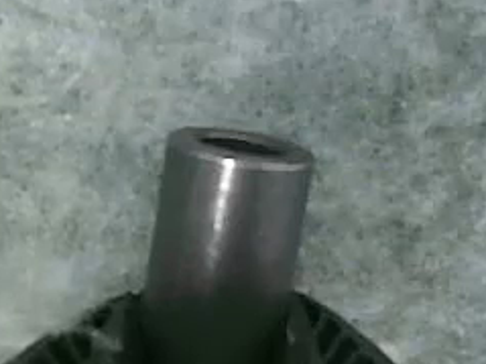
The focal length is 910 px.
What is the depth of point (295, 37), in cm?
14.1
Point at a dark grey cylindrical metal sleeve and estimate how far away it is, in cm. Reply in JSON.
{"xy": [234, 186], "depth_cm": 11.4}
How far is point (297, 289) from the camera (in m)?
0.141
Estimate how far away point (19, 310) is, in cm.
13.5
